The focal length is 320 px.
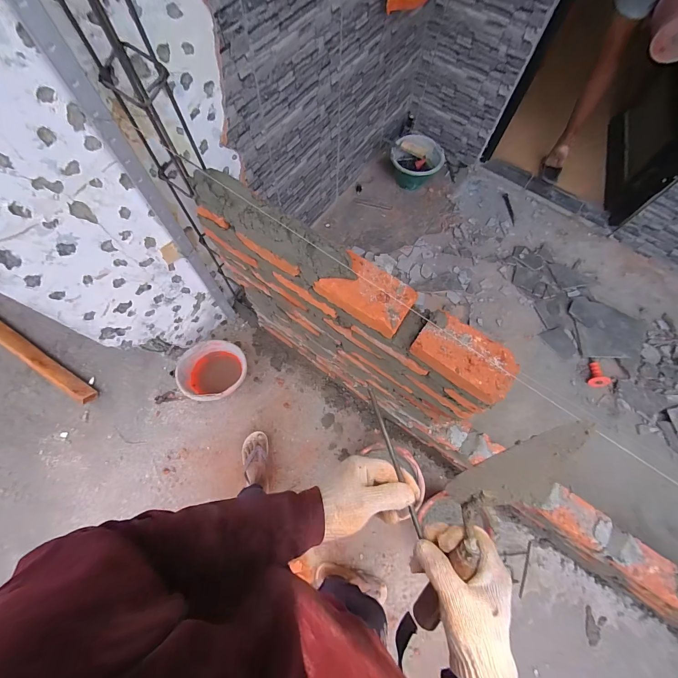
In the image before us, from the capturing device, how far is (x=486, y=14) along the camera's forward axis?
1.252 m

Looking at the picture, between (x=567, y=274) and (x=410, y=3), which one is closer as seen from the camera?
(x=410, y=3)

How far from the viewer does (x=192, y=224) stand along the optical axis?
3.120 feet

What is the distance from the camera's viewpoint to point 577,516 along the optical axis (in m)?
0.960

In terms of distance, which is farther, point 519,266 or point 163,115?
point 519,266

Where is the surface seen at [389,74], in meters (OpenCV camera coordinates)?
(0.222, -1.164, 1.394)

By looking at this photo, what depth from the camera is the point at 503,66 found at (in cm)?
134.6

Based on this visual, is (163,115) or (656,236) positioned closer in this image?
(163,115)

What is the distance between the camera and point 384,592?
43.16 inches

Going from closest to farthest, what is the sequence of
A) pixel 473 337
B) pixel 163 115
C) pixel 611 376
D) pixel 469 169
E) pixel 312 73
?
pixel 473 337 < pixel 163 115 < pixel 312 73 < pixel 611 376 < pixel 469 169

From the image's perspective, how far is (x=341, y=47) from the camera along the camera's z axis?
3.447ft

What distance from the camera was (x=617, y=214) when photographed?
1.628 metres

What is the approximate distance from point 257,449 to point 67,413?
2.689 ft

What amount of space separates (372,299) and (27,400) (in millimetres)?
1557

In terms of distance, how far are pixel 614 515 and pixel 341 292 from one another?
138.3 cm

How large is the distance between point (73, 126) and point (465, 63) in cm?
158.0

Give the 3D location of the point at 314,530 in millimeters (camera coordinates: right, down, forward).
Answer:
(-27, 206, 341)

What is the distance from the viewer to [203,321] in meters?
1.336

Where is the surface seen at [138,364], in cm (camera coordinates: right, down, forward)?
(-84.8, 10.7, 133.8)

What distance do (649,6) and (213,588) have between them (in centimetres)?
217.0

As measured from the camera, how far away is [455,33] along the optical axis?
135.3 cm

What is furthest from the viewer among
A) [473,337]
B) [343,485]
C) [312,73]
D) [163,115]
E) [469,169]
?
[469,169]

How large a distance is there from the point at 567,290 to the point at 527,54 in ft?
3.283
